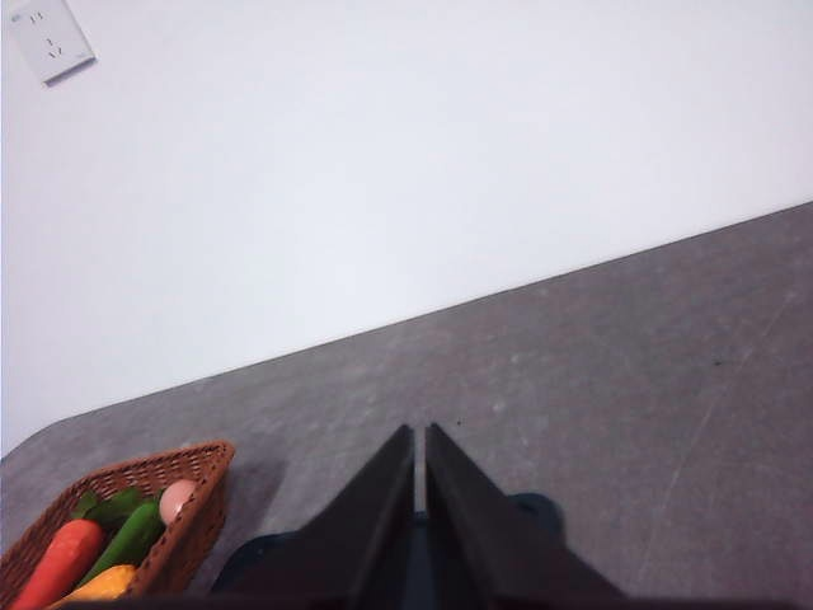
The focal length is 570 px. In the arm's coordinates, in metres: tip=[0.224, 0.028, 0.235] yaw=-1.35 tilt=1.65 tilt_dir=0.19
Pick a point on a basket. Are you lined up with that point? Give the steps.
Basket: at (192, 521)
Going straight down, the gripper lands: below the image
Offset right in the image ≈ -0.251 m
Offset up in the image ≈ 0.277 m
Image right, in the arm's axes = (cos(yaw), sin(yaw)) = (cos(-1.35), sin(-1.35)) = (0.219, -0.976)
Image up, in the arm's axes = (-sin(yaw), cos(yaw)) = (0.976, 0.219)
Move = offset right * image right + offset up * image up = -0.251 * (0.219, -0.976) + 0.277 * (0.976, 0.219) = (0.215, 0.306) m
Goal = tip + move = (0.224, 0.028) + (0.215, 0.306) = (0.439, 0.334) m
Distance to move = sqrt(0.215^2 + 0.306^2) = 0.374 m
Lined up (within 0.02 m)? 0.374 >= 0.02, so no
